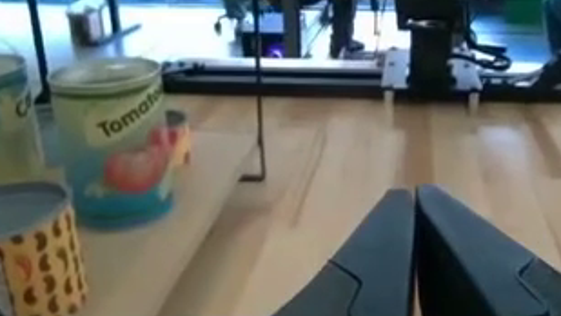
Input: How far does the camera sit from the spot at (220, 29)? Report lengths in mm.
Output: roughly 4062 millimeters
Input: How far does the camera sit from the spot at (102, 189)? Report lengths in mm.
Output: roughly 389 millimeters
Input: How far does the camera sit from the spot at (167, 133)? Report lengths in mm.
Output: roughly 407 millimeters
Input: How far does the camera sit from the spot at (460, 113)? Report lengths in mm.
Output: roughly 686 millimeters
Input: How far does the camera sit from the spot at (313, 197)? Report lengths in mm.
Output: roughly 516 millimeters
